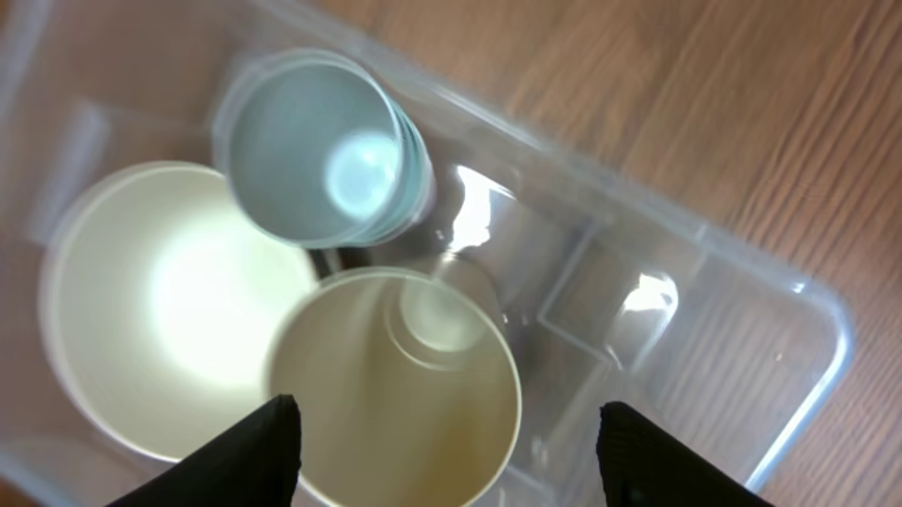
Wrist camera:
Was the camera aimed too far right to have the container at (663, 321) centred?

No

Which way should a virtual pan shift the view, left or right, so that the white bowl at (174, 288) drifts toward the edge?

Right

